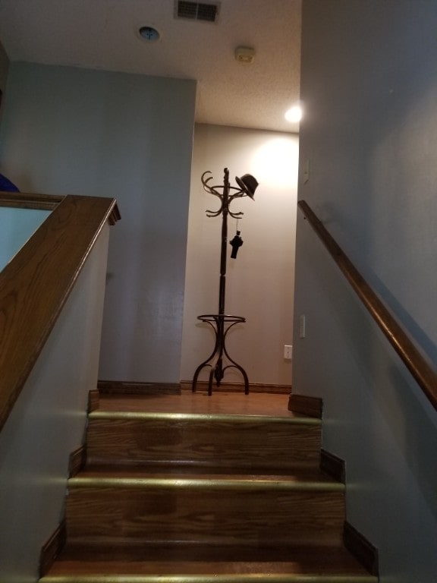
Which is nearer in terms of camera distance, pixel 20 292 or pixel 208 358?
pixel 20 292

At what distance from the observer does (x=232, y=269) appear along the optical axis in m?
3.56

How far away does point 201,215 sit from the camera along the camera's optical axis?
358 cm

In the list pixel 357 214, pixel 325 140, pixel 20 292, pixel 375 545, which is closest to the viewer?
pixel 20 292

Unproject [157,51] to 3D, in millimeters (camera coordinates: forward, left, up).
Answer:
(2873, 422, 1653)

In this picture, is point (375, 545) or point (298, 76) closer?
point (375, 545)

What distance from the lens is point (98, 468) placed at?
1595mm

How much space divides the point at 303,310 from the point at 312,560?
43.0 inches

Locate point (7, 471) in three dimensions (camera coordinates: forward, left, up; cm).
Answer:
(93, 47, -40)

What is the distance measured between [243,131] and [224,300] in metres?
1.63

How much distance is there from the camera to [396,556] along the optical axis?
3.89ft

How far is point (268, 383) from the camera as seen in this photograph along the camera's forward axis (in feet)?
11.2

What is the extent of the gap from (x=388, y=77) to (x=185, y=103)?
79.3 inches

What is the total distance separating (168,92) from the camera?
314 cm

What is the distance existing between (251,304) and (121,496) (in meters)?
2.25

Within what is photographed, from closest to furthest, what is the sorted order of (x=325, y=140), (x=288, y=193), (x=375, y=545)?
(x=375, y=545) < (x=325, y=140) < (x=288, y=193)

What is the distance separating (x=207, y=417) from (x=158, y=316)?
51.5 inches

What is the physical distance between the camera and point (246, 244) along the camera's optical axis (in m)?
3.59

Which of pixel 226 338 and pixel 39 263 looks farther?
pixel 226 338

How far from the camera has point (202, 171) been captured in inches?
142

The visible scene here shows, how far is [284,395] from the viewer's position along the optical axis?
3264 mm

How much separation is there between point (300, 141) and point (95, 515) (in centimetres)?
204

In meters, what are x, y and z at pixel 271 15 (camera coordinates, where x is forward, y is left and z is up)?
(2.51, -0.32, 1.67)
